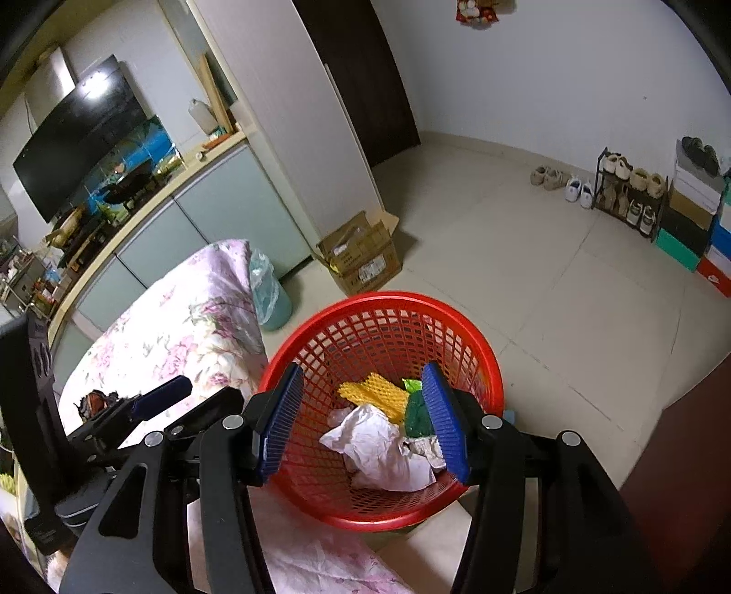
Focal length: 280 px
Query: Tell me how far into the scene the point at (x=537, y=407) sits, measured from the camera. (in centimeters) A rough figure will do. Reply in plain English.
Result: The camera sees the point at (x=537, y=407) at a depth of 68 centimeters.
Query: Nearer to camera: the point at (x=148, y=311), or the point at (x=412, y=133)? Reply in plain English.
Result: From the camera's viewpoint, the closer of the point at (x=148, y=311) and the point at (x=412, y=133) is the point at (x=148, y=311).
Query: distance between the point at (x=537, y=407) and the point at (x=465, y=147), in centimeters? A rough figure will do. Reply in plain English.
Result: Going straight from the point at (x=537, y=407) to the point at (x=465, y=147) covers 186 centimeters.
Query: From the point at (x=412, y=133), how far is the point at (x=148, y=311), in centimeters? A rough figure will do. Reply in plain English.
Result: From the point at (x=412, y=133) to the point at (x=148, y=311) it is 228 centimeters.
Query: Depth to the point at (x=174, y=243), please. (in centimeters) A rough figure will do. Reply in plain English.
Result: From the lens, the point at (x=174, y=243) is about 98 centimeters away.
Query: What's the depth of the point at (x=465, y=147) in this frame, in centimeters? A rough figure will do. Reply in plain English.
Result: The point at (x=465, y=147) lies at roughly 180 centimeters from the camera.
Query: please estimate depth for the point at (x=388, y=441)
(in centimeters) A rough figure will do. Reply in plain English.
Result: The photo places the point at (x=388, y=441) at a depth of 24 centimeters.
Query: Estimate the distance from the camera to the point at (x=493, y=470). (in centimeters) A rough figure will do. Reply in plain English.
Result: The depth at the point at (x=493, y=470) is 6 centimeters.
